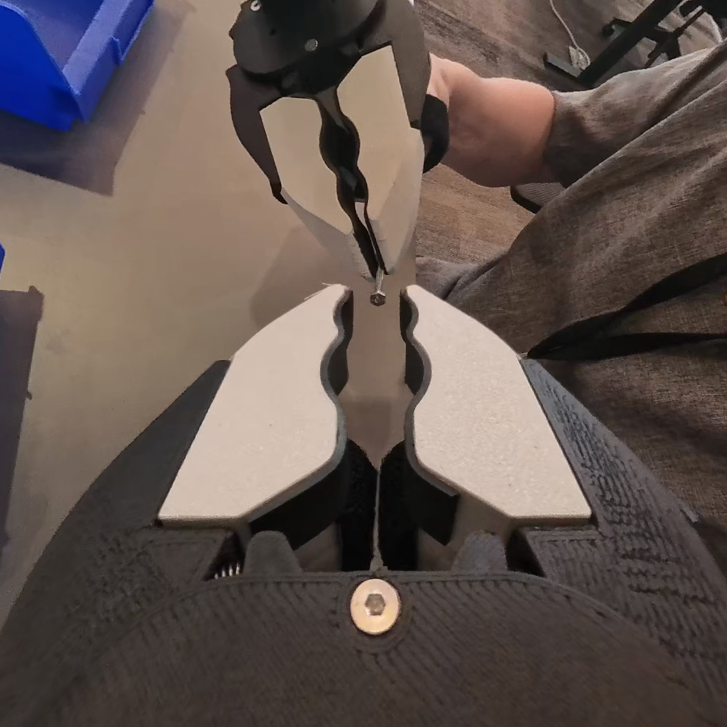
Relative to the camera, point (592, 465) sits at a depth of 7 cm.
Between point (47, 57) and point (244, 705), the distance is 32 cm.
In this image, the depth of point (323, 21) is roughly 16 cm.
